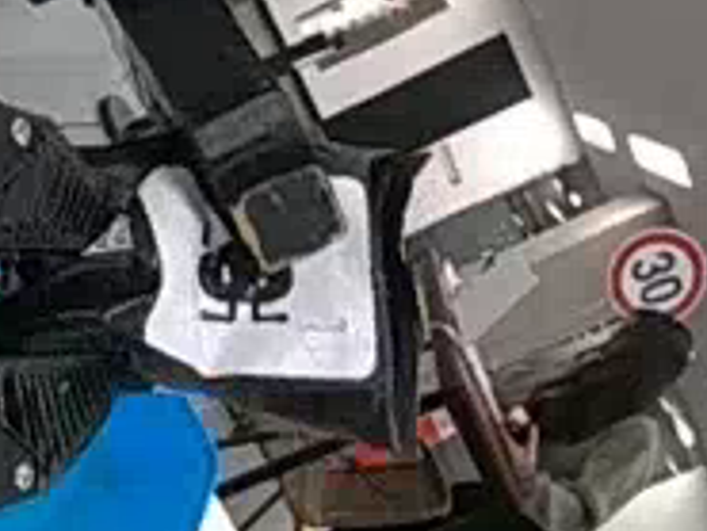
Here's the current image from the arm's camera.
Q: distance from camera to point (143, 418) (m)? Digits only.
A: 0.65
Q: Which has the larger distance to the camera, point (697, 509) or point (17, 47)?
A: point (697, 509)
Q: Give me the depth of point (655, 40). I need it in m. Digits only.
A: 4.64
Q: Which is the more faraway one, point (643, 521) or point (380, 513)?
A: point (643, 521)
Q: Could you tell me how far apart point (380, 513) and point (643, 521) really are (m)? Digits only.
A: 5.62
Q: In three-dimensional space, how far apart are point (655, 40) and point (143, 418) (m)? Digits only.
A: 4.62
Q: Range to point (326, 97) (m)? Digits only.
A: 6.77
